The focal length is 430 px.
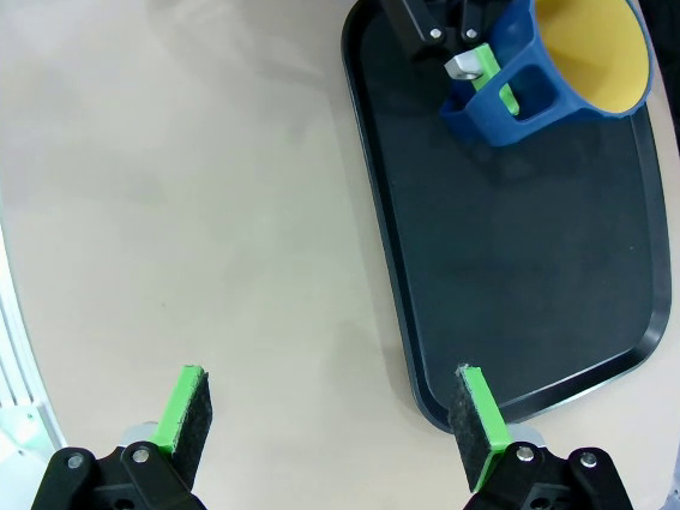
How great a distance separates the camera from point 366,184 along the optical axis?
0.29m

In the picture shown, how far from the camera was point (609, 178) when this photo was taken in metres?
0.31

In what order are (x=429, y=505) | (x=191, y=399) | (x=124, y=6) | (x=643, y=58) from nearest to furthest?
1. (x=191, y=399)
2. (x=643, y=58)
3. (x=124, y=6)
4. (x=429, y=505)

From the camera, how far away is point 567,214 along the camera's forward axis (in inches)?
12.24

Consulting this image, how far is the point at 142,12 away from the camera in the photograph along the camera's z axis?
262 millimetres

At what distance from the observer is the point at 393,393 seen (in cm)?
30.9

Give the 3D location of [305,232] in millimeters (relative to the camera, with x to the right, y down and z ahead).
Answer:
(-23, -15, 291)

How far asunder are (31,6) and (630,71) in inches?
16.58

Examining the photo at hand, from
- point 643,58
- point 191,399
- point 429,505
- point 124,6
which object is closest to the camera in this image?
point 191,399

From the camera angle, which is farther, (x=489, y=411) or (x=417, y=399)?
(x=417, y=399)

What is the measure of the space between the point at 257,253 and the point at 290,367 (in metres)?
0.08

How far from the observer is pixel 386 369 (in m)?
0.31

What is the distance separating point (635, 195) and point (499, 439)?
1.079 ft

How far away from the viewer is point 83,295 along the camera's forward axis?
10.82 inches

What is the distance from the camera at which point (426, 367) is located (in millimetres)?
305

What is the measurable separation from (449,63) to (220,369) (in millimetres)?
244

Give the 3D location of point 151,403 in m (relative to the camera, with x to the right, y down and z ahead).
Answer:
(-0.139, 0.110, 0.288)

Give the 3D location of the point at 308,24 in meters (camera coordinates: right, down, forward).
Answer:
(-0.022, -0.164, 0.278)

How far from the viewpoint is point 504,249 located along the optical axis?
0.30 m

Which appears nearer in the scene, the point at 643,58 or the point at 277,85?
the point at 643,58

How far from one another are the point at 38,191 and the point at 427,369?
317mm

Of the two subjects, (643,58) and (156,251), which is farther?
(156,251)

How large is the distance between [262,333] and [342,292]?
0.205 feet
